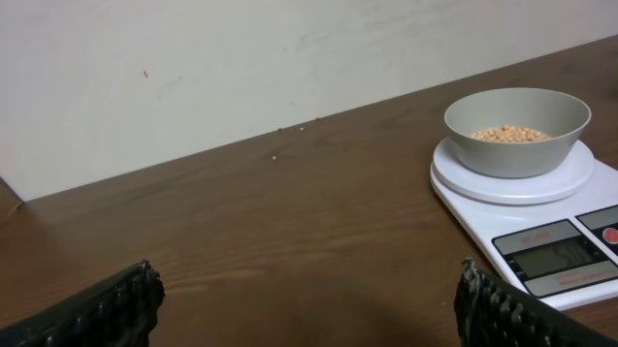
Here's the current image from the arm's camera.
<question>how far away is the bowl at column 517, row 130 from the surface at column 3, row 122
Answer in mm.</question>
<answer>about 791 millimeters</answer>
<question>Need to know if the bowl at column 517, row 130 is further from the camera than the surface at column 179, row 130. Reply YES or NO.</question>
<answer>NO</answer>
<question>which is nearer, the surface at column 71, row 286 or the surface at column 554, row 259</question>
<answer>the surface at column 554, row 259</answer>
